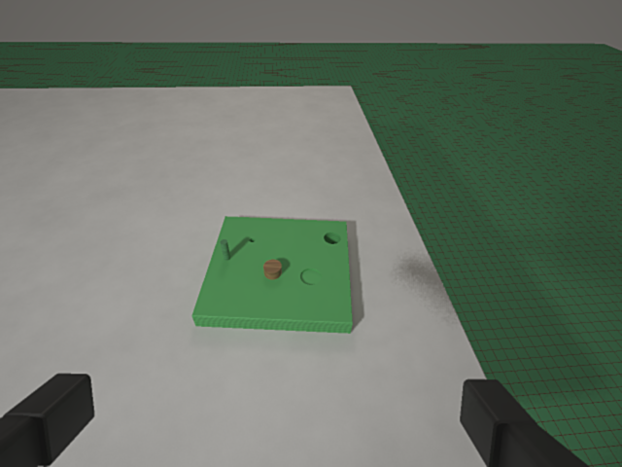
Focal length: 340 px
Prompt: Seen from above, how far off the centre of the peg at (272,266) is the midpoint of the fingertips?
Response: 8.0 inches

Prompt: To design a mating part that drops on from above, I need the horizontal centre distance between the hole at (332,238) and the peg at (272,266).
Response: 3.5 inches

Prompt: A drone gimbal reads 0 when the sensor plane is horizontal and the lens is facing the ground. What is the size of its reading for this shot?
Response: 46°

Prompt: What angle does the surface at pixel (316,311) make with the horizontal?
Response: 0°

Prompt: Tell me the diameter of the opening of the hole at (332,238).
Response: 0.8 inches

